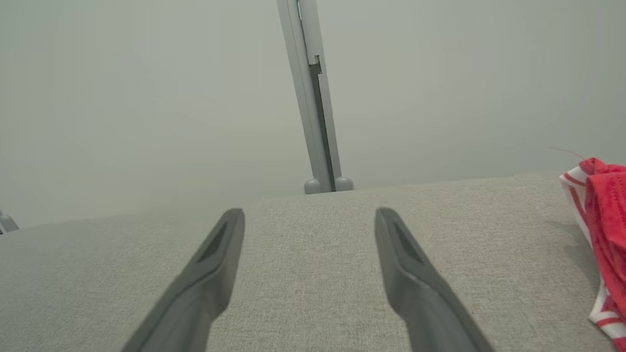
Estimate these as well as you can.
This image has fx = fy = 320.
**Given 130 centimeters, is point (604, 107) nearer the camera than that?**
yes

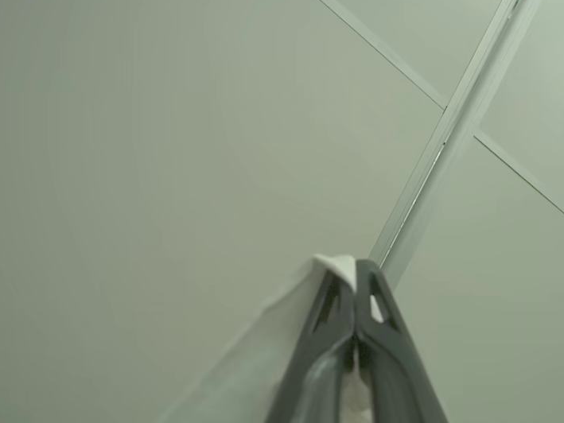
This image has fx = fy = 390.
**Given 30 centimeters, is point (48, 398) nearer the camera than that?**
no

